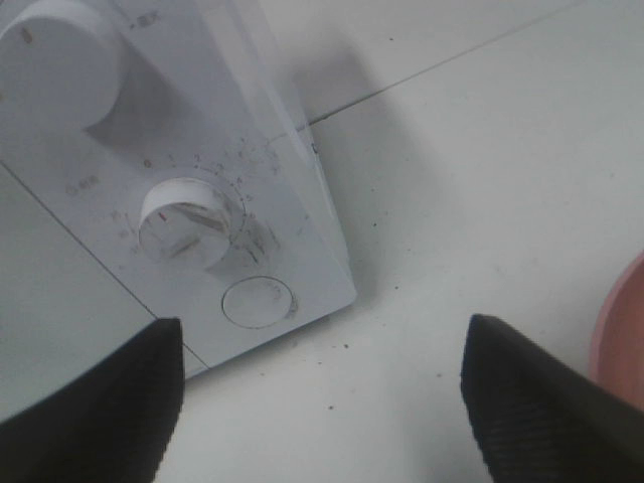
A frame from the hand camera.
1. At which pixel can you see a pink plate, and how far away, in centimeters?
(623, 333), 19.3 centimetres
